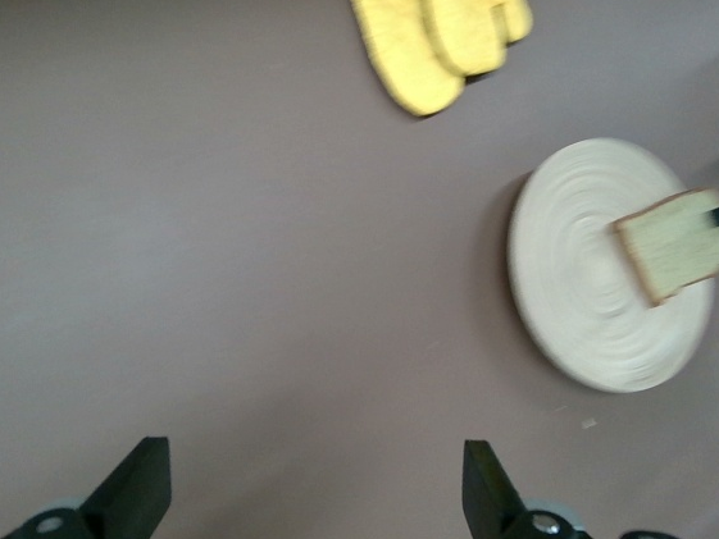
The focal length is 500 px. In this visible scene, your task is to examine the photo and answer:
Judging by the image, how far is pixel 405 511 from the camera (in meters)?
0.493

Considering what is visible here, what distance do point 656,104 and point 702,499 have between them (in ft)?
1.733

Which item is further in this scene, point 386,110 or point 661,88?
point 661,88

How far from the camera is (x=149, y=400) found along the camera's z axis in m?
0.419

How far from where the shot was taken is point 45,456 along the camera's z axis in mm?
387

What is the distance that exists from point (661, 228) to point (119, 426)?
63.9cm

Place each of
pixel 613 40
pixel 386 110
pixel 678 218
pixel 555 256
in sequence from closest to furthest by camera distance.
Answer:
pixel 386 110 → pixel 555 256 → pixel 678 218 → pixel 613 40

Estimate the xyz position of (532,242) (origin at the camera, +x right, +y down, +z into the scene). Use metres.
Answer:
(0.196, -0.031, 0.566)

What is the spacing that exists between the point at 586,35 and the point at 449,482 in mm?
593

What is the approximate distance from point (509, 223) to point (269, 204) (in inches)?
11.04

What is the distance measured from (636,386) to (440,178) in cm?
34.1

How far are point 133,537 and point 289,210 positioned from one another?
1.254ft

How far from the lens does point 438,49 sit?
54.6cm

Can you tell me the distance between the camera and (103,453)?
401 mm

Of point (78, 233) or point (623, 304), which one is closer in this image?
point (78, 233)

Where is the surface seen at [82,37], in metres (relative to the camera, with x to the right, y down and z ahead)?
(-0.248, -0.208, 0.433)

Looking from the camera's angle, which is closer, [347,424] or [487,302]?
[347,424]

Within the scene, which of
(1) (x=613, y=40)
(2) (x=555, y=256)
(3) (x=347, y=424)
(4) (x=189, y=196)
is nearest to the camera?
(4) (x=189, y=196)

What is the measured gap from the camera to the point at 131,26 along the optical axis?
1.477ft

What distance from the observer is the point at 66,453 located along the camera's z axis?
0.392 m

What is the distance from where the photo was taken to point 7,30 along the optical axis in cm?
41.2

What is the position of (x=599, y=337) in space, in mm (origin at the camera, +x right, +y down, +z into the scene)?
(281, 80, 587)

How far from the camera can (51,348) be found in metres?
0.399
